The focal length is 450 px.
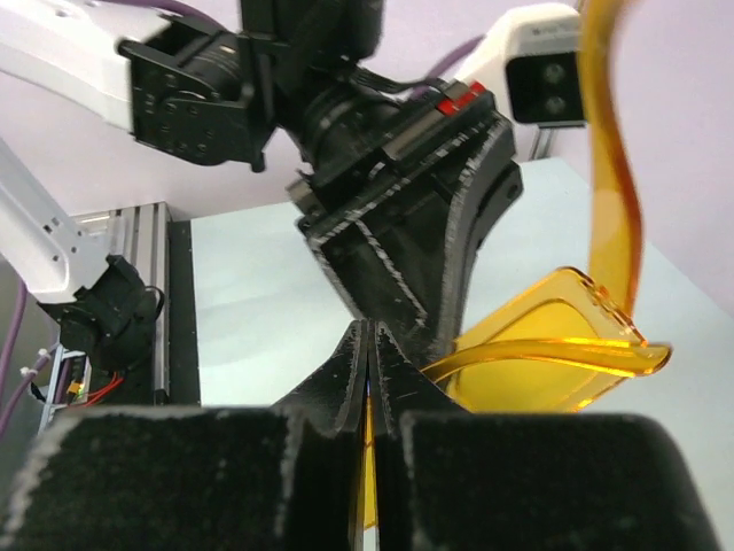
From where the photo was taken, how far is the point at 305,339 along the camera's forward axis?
1.891ft

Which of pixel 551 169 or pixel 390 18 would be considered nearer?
pixel 390 18

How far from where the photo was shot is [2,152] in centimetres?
36.0

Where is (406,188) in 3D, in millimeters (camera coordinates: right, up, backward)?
(15, 39, -196)

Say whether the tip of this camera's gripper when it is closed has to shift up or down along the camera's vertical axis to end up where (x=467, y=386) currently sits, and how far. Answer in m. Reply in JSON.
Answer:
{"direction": "down", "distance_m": 0.023}

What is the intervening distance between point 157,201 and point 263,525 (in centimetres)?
81.7

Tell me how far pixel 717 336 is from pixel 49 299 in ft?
2.546

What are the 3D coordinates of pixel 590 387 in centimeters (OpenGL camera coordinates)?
(7.6, -3.8, -15.5)

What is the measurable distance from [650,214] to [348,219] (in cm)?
68.4

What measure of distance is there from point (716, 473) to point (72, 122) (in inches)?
35.53

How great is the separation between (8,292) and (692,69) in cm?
99.6

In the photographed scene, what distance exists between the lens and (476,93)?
191mm

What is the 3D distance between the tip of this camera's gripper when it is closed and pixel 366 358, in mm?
42

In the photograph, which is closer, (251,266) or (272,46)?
(272,46)

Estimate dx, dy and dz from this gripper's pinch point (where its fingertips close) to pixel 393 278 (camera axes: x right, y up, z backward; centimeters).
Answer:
(1.0, 1.7, -3.8)

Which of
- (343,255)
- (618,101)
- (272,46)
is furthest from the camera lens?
(618,101)

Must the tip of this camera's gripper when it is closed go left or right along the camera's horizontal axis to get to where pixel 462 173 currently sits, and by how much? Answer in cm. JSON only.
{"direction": "right", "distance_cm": 4.0}

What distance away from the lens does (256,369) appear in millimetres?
547

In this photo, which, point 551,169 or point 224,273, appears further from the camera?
point 551,169

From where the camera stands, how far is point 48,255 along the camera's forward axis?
400 mm

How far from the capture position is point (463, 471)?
0.104 ft

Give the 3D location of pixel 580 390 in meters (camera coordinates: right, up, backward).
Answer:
(0.073, -0.039, -0.155)

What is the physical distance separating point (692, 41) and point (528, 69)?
571 mm

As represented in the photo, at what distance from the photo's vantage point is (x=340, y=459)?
1.84 inches

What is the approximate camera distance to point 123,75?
0.240 meters

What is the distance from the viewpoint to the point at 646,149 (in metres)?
0.689

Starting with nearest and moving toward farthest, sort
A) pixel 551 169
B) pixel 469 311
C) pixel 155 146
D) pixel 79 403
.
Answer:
pixel 155 146
pixel 79 403
pixel 469 311
pixel 551 169
